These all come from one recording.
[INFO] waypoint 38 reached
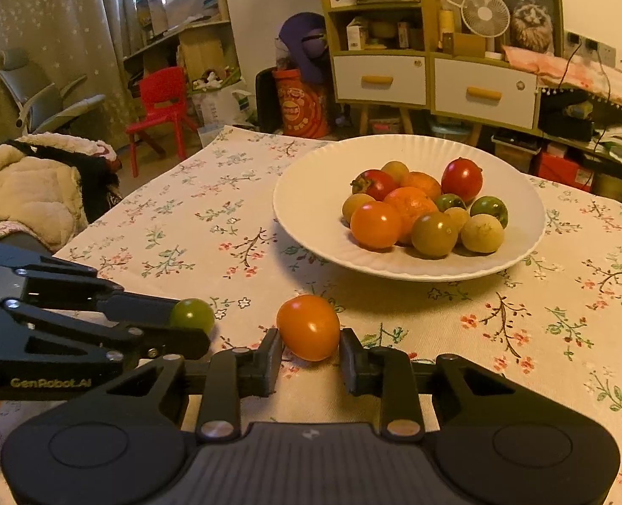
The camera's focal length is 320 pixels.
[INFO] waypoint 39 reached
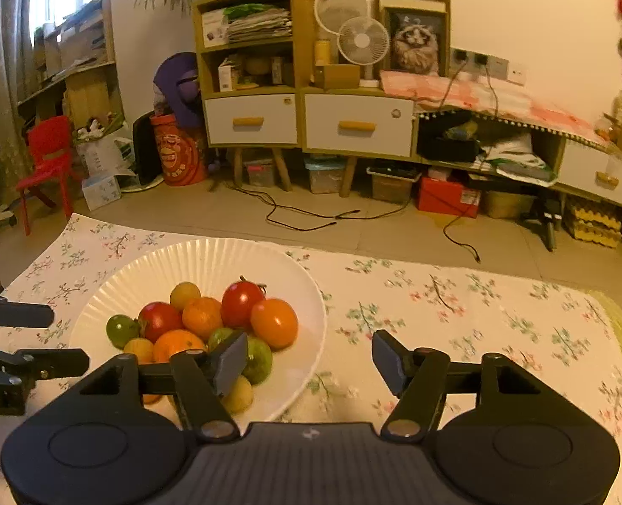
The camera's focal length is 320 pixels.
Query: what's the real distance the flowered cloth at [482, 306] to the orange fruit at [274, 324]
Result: 0.196m
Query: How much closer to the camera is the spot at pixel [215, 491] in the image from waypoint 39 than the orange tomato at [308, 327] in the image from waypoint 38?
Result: 0.099m
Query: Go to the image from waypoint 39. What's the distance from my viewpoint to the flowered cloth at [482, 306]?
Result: 0.265m
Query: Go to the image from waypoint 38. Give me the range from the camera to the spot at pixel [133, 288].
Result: 0.242m
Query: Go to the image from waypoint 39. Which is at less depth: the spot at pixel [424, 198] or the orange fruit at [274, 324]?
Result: the orange fruit at [274, 324]
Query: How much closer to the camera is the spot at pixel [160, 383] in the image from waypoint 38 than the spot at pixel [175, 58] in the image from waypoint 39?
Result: 0.985m
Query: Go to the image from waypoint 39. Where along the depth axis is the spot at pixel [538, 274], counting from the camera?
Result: 0.789m
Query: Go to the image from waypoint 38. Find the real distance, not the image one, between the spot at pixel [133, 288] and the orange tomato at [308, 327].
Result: 0.185m
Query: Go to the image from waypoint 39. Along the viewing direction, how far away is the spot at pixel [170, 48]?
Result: 1.213m
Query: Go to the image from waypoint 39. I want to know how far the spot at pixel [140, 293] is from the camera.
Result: 0.264m
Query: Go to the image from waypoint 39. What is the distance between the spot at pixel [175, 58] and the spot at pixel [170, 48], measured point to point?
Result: 0.287m
